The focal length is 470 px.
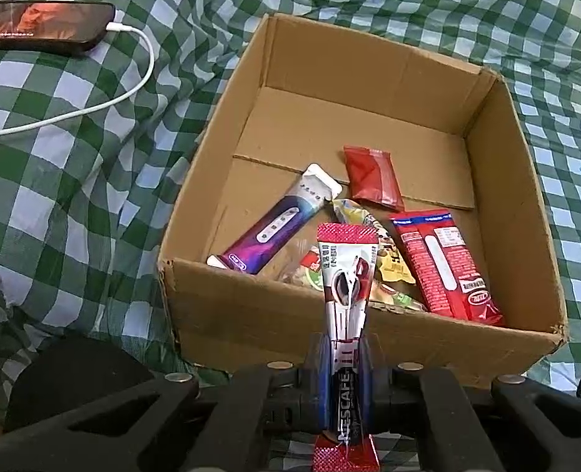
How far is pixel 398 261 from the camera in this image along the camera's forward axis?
37.4cm

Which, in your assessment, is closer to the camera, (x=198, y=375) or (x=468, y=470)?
(x=468, y=470)

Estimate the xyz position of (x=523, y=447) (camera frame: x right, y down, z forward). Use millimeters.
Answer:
(40, 38, 69)

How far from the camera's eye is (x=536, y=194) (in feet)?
1.17

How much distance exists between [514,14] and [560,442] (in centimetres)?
80.5

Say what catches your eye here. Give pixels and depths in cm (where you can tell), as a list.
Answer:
- open cardboard box (247, 321): 29.9 cm
- phone (34, 26): 33.7 cm
- white cable (47, 121)

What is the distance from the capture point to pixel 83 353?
1.045 feet

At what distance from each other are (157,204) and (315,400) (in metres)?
0.38

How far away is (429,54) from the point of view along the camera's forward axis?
476 mm

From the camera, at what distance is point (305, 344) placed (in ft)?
1.01

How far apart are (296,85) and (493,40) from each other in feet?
1.33

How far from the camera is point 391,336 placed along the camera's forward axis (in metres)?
0.29

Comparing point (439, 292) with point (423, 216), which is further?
point (423, 216)

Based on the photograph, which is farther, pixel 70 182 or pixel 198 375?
pixel 198 375

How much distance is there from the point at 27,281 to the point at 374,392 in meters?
0.27

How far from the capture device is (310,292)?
0.27 m

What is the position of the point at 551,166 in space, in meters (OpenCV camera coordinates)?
(0.369, -0.100, 0.581)

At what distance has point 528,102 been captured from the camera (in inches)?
26.26
